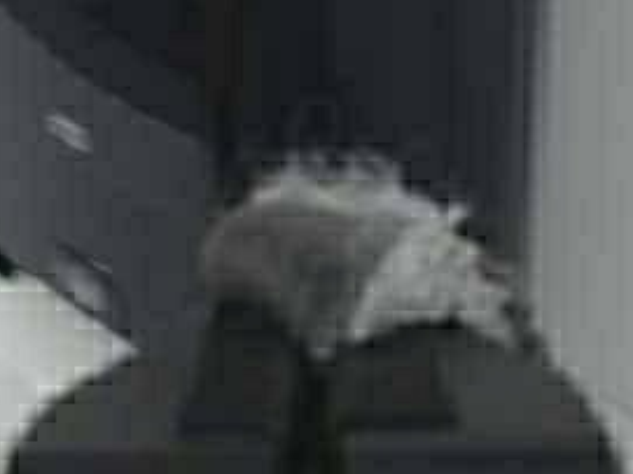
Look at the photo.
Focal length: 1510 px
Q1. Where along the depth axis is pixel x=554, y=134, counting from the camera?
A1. 65.3 cm.

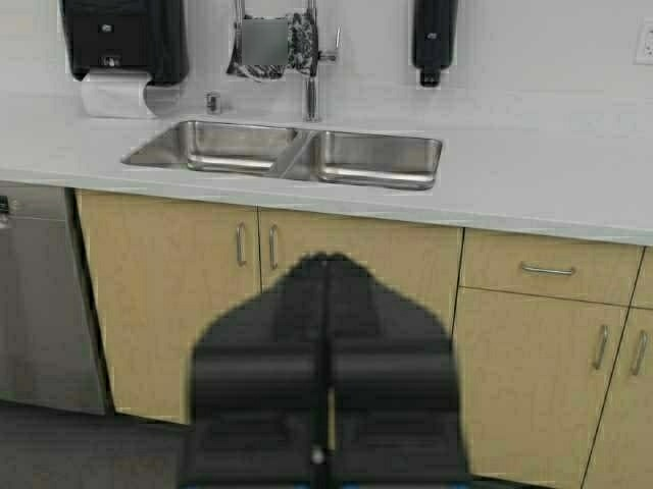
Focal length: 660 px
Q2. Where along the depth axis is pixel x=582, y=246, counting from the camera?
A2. 122.2 cm.

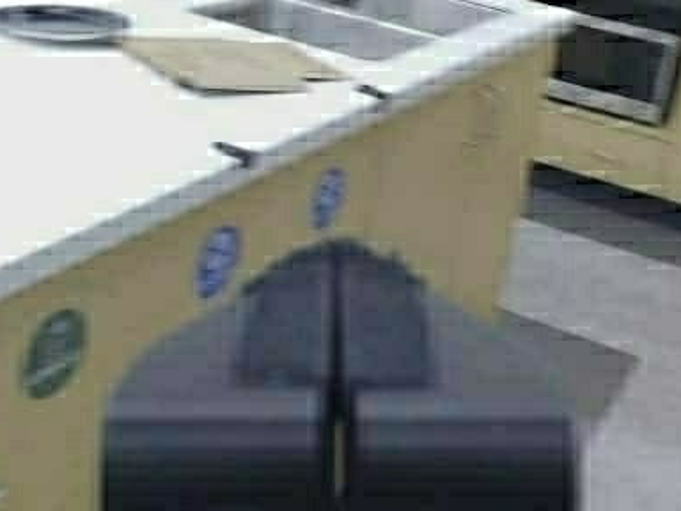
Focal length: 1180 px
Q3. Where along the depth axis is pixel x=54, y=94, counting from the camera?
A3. 140.4 cm.

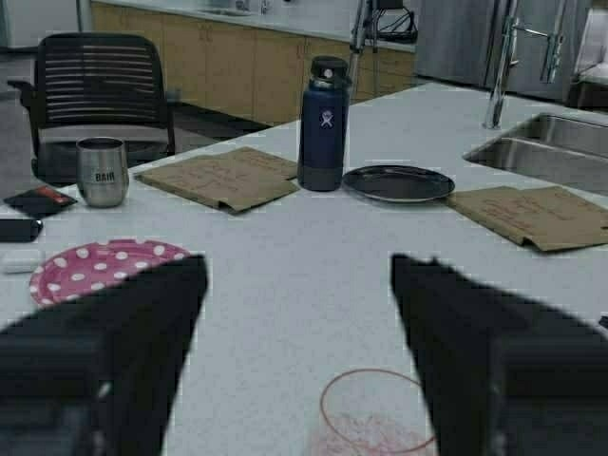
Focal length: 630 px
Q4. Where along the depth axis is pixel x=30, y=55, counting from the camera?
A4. 443.5 cm.

